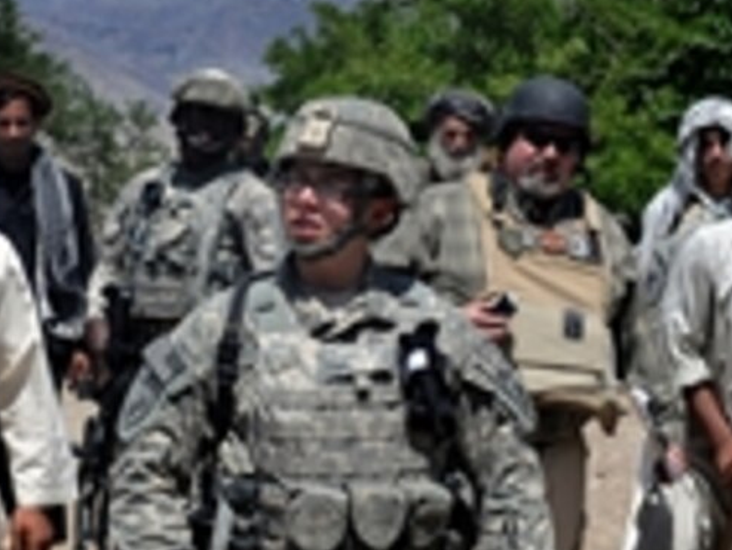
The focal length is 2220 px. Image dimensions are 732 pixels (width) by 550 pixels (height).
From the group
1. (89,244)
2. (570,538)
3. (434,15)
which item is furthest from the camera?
(434,15)

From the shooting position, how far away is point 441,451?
4.31m

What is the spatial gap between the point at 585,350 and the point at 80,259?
9.43 ft

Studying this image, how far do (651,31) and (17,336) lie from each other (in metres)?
13.7

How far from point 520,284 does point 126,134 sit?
39.7m

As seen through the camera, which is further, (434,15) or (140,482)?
(434,15)

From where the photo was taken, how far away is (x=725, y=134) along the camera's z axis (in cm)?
756

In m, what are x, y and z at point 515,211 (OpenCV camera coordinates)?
(0.42, -0.18, 6.21)

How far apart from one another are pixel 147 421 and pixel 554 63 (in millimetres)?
17090

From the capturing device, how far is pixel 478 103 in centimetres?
724

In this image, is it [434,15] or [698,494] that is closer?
[698,494]

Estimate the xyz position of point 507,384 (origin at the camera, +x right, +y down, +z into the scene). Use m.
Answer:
(0.27, 0.21, 4.35)

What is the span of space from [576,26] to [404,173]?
1807cm

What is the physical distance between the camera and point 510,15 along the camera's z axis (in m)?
22.1

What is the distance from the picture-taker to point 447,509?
4234 mm

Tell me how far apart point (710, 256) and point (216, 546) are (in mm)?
2437

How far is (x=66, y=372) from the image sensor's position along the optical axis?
8.50m

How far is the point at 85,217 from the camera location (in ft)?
27.6

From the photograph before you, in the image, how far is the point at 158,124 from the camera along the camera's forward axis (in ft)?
158

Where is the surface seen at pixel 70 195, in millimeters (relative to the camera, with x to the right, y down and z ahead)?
(-1114, -299, 8321)

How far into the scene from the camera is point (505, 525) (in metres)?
4.29

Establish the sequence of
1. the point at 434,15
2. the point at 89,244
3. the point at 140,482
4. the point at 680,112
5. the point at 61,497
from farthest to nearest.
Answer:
the point at 434,15 > the point at 680,112 > the point at 89,244 > the point at 61,497 > the point at 140,482

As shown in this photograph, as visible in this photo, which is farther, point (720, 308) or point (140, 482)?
point (720, 308)
